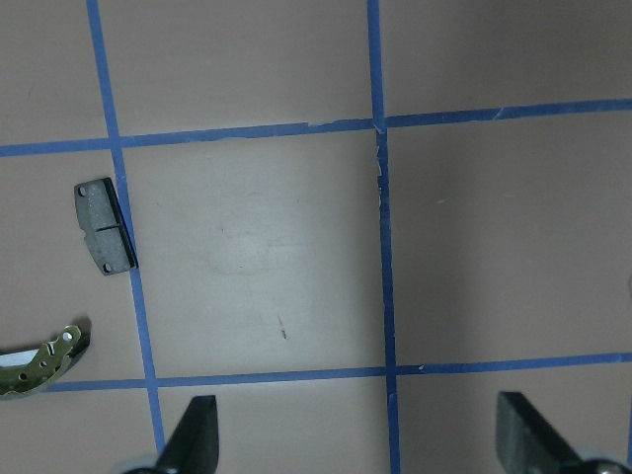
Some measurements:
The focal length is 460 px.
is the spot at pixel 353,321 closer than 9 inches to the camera no
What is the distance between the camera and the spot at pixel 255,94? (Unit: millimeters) 405 millimeters
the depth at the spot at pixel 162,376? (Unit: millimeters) 463 millimeters
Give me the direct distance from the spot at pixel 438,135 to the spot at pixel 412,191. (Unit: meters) 0.054 meters
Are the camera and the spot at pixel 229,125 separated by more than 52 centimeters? no
